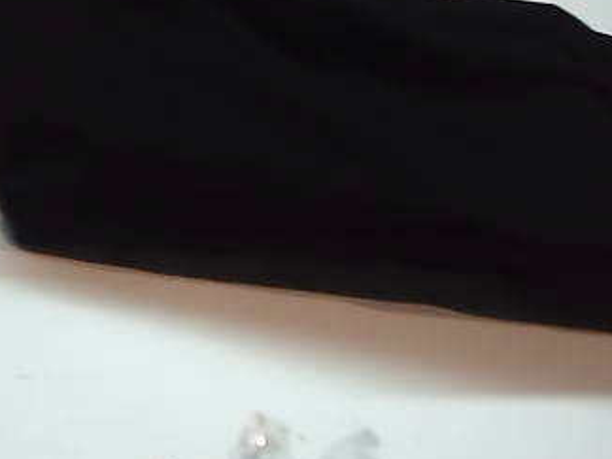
Tell me how far into the scene the surface at <199, 106> sits, measured from the camera. Tell me briefly. The range from the camera to the surface at <199, 106> is 33.6 cm.
Tell me how far into the scene the surface at <119, 68> sits, measured from the camera. Tell me briefly. The range from the camera to the surface at <119, 68> is 33.6 cm.
Tell me how far into the scene the surface at <573, 161> sits, measured from the camera. Tell me briefly. The range from the camera to the surface at <573, 161> is 45.2 cm.
Tell me how far into the scene the surface at <112, 308> sits, measured from the camera. Tell me briefly. The range from the camera to the surface at <112, 308> is 29.9 cm.
Tell me how far into the scene the surface at <233, 414> sits, measured from the camera. Tell me briefly. The range from the camera to the surface at <233, 414> is 29.1 cm.
Tell me how far into the scene the surface at <118, 271> sits, measured from the camera. Tell me briefly. The range from the camera to the surface at <118, 271> is 31.0 cm.
